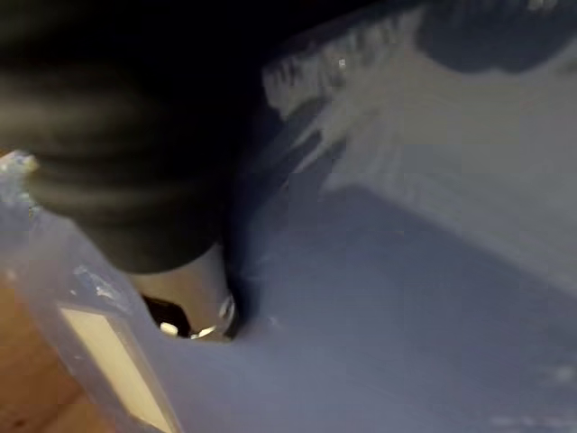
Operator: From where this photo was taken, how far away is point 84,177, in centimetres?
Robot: 6.3 cm
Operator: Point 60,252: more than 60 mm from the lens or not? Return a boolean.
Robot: True
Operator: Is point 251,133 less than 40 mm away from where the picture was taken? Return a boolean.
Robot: False
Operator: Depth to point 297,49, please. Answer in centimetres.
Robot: 5.2 cm
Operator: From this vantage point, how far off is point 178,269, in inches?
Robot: 3.3 in
